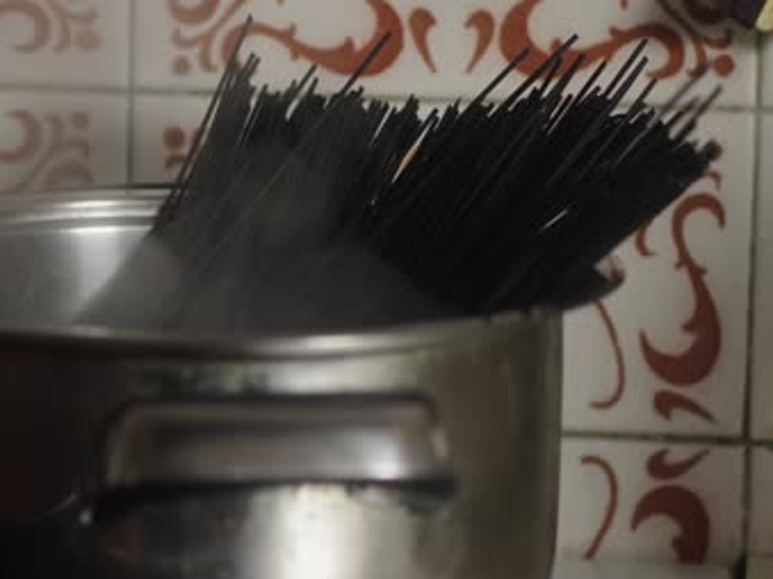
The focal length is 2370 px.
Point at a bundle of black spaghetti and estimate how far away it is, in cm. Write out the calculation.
Position in the image: (407, 199)
Endpoints: (87, 308), (712, 144)
Size in the image = √((712 - 87)² + (308 - 144)²) = 646 px
Real size ≈ 19.0 cm
Distance = focal length · real size / size in the image = 2370 · 19.0 / 646 = 69.7 cm
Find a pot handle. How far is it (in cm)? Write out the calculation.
Position in the image: (279, 443)
Endpoints: (106, 447), (443, 443)
Size in the image = √((443 - 106)² + (447 - 443)²) = 337 px
Real size ≈ 8.5 cm
Distance = focal length · real size / size in the image = 2370 · 8.5 / 337 = 59.8 cm
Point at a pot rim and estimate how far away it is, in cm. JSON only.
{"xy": [23, 213], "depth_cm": 75.7}
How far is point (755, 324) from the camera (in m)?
0.827
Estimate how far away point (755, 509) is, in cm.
83.8
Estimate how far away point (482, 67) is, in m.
0.822
